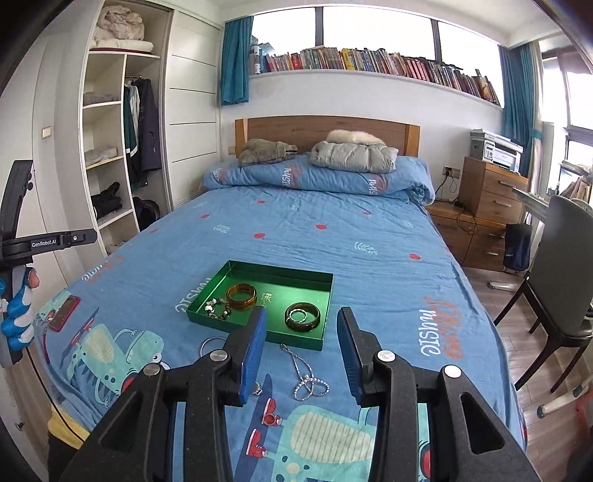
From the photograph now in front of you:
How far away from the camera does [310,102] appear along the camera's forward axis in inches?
62.42

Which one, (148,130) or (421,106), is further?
(421,106)

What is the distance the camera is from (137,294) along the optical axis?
522 millimetres

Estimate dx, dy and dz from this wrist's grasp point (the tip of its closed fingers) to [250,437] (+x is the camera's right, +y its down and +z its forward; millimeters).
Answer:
(-79, 243, 127)

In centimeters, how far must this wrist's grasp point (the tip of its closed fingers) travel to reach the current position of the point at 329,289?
44.9

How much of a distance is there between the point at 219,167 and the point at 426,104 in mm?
1719

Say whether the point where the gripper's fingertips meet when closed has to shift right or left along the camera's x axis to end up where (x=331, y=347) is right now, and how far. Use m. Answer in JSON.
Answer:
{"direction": "right", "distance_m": 0.056}

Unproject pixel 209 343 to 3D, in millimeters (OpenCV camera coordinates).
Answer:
(-187, 184, 413)

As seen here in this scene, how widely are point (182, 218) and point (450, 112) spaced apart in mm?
2090

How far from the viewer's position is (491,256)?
4.578 feet

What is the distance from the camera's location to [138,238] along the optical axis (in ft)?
2.766

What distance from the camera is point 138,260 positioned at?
2.233 feet

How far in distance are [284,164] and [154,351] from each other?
134.0cm

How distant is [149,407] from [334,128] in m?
1.907

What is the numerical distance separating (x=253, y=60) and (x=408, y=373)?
7.558ft

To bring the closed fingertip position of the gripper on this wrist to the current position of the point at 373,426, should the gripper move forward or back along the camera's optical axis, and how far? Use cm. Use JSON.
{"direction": "forward", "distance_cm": 13.9}

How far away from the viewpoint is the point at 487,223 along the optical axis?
50.97 inches

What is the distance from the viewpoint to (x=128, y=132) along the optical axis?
1.021m

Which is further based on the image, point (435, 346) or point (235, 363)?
point (435, 346)

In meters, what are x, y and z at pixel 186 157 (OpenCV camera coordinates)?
(-0.928, -0.769, 1.552)

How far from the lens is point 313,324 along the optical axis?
0.456 metres

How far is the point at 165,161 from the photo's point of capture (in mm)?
1362

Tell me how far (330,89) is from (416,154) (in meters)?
0.868

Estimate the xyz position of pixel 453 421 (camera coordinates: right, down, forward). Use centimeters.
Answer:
(4.1, 4.6, 3.8)

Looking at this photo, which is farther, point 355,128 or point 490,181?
point 355,128

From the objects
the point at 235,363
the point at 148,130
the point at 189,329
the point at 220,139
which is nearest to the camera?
the point at 235,363

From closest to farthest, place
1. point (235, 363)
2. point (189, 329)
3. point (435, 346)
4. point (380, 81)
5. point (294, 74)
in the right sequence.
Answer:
point (235, 363) → point (435, 346) → point (189, 329) → point (380, 81) → point (294, 74)
